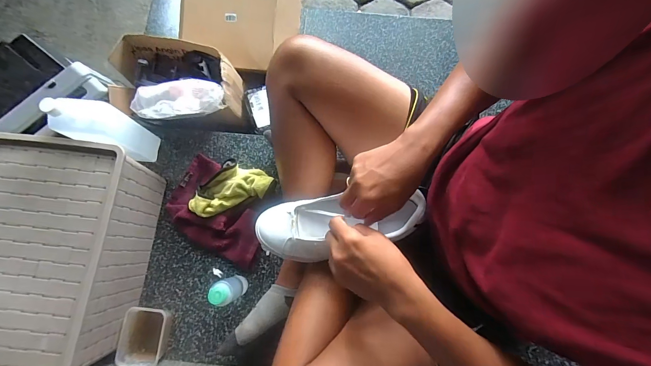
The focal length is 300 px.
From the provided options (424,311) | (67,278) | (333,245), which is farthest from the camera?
(67,278)

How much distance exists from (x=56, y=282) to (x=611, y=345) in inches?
27.48

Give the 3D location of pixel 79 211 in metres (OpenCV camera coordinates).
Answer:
(-0.420, 0.049, 0.517)

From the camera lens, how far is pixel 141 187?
23.68 inches

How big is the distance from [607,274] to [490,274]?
12.4 centimetres

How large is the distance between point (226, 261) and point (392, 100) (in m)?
0.479

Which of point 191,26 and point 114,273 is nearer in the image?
point 114,273

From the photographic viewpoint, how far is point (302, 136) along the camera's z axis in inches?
22.02

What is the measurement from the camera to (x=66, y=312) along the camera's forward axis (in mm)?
481

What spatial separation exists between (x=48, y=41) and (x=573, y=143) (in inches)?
58.76

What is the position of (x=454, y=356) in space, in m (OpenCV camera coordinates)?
(0.147, 0.198, 0.346)

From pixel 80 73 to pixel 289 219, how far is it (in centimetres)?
57.5

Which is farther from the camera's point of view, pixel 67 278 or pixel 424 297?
pixel 67 278

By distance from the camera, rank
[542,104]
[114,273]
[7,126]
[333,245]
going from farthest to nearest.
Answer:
[7,126] > [114,273] > [333,245] > [542,104]

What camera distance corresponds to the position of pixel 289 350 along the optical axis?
422 mm

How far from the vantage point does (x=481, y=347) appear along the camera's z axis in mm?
346

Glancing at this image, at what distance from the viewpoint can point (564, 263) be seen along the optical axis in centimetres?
25.5

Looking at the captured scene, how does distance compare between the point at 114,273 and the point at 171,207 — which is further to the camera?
the point at 171,207

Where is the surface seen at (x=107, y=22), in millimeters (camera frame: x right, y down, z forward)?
(-771, -569, 1073)

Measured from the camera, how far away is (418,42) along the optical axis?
0.958m

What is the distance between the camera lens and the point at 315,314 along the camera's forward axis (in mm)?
460

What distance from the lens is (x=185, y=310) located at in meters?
0.640

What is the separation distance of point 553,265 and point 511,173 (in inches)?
3.85
